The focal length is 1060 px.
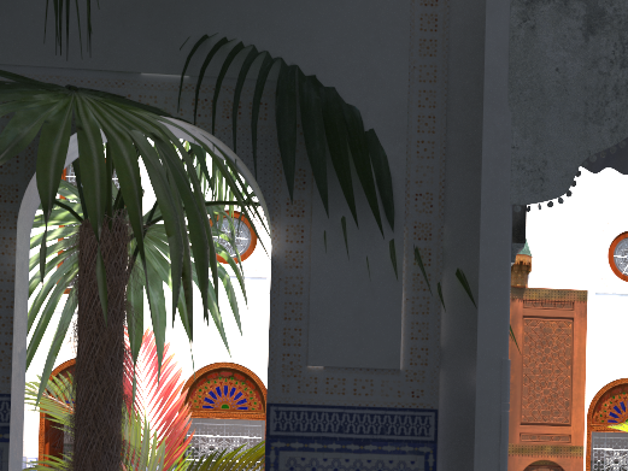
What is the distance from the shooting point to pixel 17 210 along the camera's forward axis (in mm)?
2968

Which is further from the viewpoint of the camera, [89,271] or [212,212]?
[212,212]

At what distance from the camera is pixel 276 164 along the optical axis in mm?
3032

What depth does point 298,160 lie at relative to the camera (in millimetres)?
3036

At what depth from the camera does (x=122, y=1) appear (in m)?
3.12

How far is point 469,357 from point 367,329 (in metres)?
0.30

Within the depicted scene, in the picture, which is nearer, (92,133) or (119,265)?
(92,133)

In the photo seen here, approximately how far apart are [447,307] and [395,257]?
0.20 meters

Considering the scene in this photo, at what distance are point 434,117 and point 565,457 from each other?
4.91 m

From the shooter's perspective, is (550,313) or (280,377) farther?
(550,313)

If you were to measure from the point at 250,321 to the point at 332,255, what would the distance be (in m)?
4.69

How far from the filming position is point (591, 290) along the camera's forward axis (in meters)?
7.75

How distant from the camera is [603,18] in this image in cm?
286

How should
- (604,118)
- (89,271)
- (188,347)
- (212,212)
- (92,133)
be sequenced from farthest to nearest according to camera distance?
(188,347)
(212,212)
(89,271)
(604,118)
(92,133)

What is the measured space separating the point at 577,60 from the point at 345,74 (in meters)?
0.64

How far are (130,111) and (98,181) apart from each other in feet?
1.32

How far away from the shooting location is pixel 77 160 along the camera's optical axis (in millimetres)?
3278

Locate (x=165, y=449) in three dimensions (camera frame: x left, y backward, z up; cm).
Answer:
(92, -645, -130)

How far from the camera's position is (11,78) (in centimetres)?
286

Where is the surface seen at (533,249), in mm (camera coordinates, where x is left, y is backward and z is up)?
(-1593, -7803, -101)

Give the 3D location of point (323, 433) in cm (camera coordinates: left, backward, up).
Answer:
(-2, -285, -53)

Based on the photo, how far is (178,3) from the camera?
123 inches

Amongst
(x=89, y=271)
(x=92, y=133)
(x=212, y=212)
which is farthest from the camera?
(x=212, y=212)
